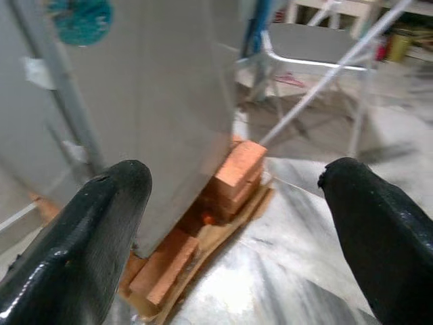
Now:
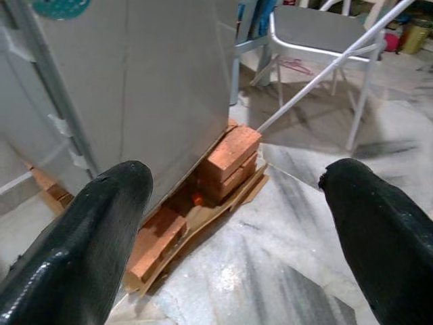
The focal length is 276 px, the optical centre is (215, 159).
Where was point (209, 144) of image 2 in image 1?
[216, 162]
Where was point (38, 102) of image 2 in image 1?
[54, 130]
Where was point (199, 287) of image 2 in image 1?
[217, 310]
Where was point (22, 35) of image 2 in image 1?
[44, 64]
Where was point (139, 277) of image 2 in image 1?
[155, 304]
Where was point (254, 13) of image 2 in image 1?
[247, 32]
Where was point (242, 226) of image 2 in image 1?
[255, 242]
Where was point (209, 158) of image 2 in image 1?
[217, 176]
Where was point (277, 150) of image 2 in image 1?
[281, 163]
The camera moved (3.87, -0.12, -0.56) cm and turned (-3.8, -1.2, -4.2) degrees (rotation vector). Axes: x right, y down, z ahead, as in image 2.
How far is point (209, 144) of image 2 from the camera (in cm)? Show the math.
Match in image 1: (216, 162)
Lens distortion: small
Without the rotation = (216, 162) rotated by (3.8, 1.2, 4.2) degrees = (222, 144)
Disparity in x = 222 − 209 = 13 px
Pixels from centre = 222 − 215 = 7 px
Depth = (focal length × move right − pixels from centre × move ahead) ÷ disparity = (276 × 3.87 − 7 × (-0.56)) ÷ 13 = (1068.12 − (-3.92)) ÷ 13 = 1072.04 ÷ 13 = 82.5 cm
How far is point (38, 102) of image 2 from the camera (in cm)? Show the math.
Match in image 1: (54, 130)
Lens distortion: small
Without the rotation = (54, 130) rotated by (3.8, 1.2, 4.2) degrees = (63, 100)
Disparity in x = 63 − 38 = 25 px
Pixels from centre = 63 − 215 = -152 px
Depth = (focal length × move right − pixels from centre × move ahead) ÷ disparity = (276 × 3.87 − (-152) × (-0.56)) ÷ 25 = (1068.12 − 85.12) ÷ 25 = 983 ÷ 25 = 39.3 cm
